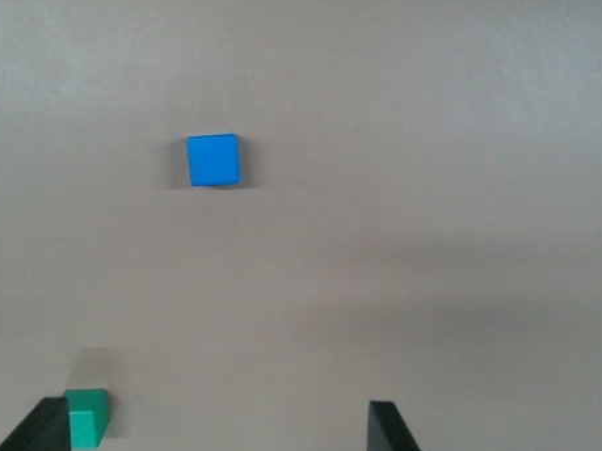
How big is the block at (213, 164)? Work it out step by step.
Physical size ≈ 5.0 cm
Edges: (211, 136), (215, 185)
Size in the image = sqrt((215 - 211)^2 + (185 - 136)^2) = 49 px
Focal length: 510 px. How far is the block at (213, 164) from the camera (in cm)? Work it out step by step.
Distance = focal length * physical size / size in the image = 510 * 5.0 / 49 = 52.0 cm
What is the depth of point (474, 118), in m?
0.56
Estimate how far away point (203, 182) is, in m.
0.52
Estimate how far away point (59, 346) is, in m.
0.60
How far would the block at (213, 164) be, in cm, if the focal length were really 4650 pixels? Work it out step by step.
Distance = focal length * physical size / size in the image = 4650 * 5.0 / 49 = 474.5 cm
